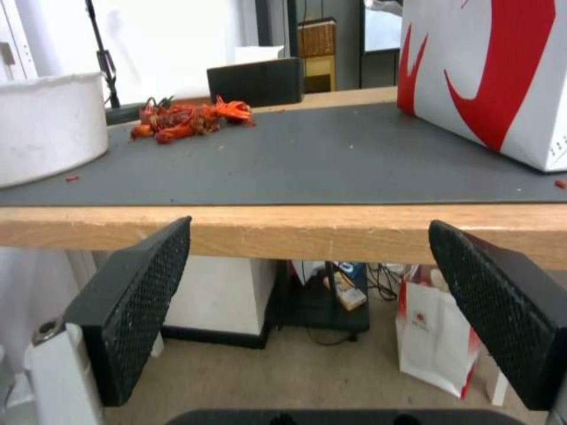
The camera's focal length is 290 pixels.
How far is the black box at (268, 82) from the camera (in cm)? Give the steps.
Physical span ~ 23.9 cm
Edges: (209, 89), (303, 79)
Span in pixels = sqrt((303 - 209)**2 + (89 - 79)**2) = 95 px
Distance = focal length * physical span / span in pixels = 290 * 23.9 / 95 = 73.0 cm
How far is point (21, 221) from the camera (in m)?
0.272
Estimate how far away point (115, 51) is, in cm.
92.4
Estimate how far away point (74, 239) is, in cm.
26.3
